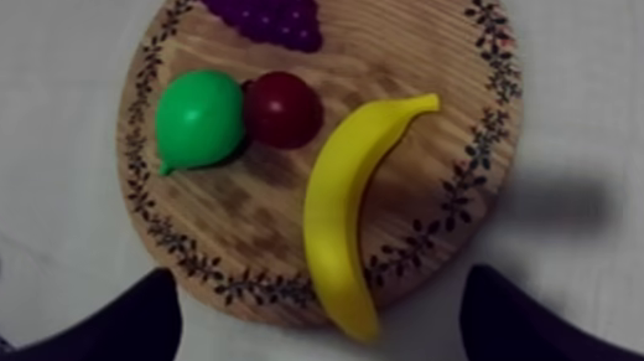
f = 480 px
| camera range to the banana seen at 349,215 | 10.5 inches |
| 3D dist the spot at pixel 306,359 to the banana seen at 349,215 | 4.0 inches |
| the spot at pixel 306,359 z-depth | 11.6 inches |
| the spot at pixel 226,13 distance from viewpoint | 12.3 inches |
| depth diff the spot at pixel 91,218 - the spot at pixel 566,310 | 5.4 inches |
| the spot at pixel 130,10 camera range | 16.3 inches |
